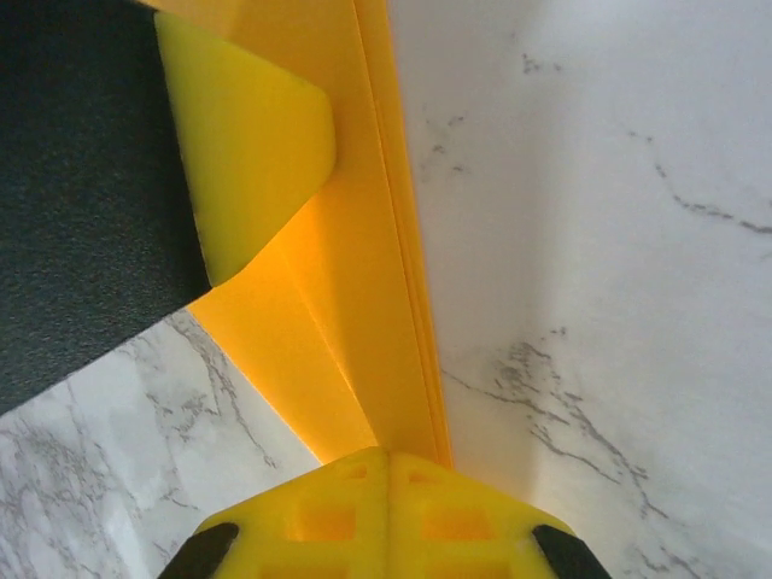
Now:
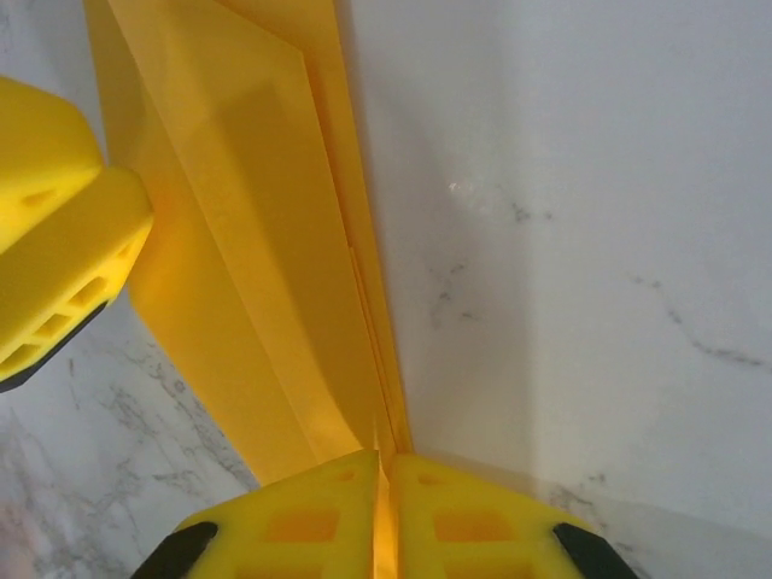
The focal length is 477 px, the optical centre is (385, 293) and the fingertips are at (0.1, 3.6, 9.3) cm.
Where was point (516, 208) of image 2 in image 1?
[527, 58]
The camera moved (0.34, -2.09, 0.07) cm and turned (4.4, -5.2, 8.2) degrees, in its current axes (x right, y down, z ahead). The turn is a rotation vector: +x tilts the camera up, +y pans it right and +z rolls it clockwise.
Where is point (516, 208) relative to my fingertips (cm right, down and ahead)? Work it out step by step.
Match in image 1: (527, 58)
Lens distortion: small
Without the rotation = (527, 58) rotated by (-4.4, 5.2, -8.2) degrees = (537, 76)
Shift in y = 76 - 208 = -132 px
Pixels from centre = 76 - 293 = -217 px
Depth = (focal length * move down - pixels from centre * move ahead) / shift = (477 * (-2.09) - (-217) * 0.07) / (-132) = (-996.93 - (-15.19)) / (-132) = -981.74 / (-132) = 7.4 cm
Right of the camera = (x - centre x) * depth / focal length = (516 - 385) * 7.4 / 477 = 2.0 cm
Down from the camera = (y - centre y) * depth / focal length = (208 - 293) * 7.4 / 477 = -1.3 cm
Offset = (right, down, depth) - fingertips = (2.0, -1.3, 7.4) - (0.1, 3.6, 9.3) = (1.9, -4.9, -1.9) cm
Would the fingertips close on that exact spot? no
